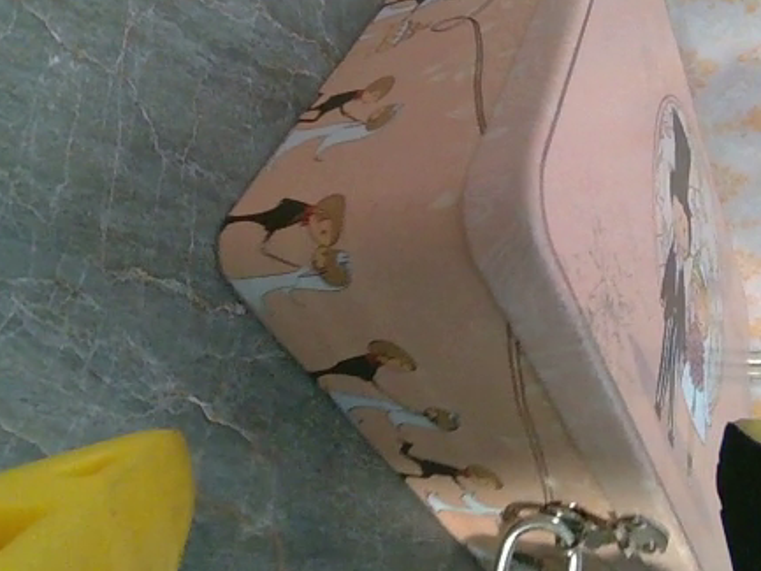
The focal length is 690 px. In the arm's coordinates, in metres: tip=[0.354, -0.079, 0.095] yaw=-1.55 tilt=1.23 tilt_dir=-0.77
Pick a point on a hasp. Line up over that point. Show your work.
Hasp: pixel (600, 533)
Spot straight below the gripper: (68, 443)
Gap right in the picture ≈ 0.112 m
Gap up in the picture ≈ -0.028 m
Picture right, in the arm's axes = (cos(yaw), sin(yaw)) = (cos(-1.55), sin(-1.55)) = (0.021, -1.000)
Picture up, in the arm's axes = (-sin(yaw), cos(yaw)) = (1.000, 0.021)
Move = gap right × picture right + gap up × picture up = 0.112 × (0.021, -1.000) + (-0.028) × (1.000, 0.021) = (-0.026, -0.113) m
Goal = tip + move = (0.354, -0.079) + (-0.026, -0.113) = (0.328, -0.192) m
Distance to move = √((-0.026)² + (-0.113)²) = 0.116 m
Lined up to begin with (within 0.02 m)? 0.116 ≥ 0.02, so no
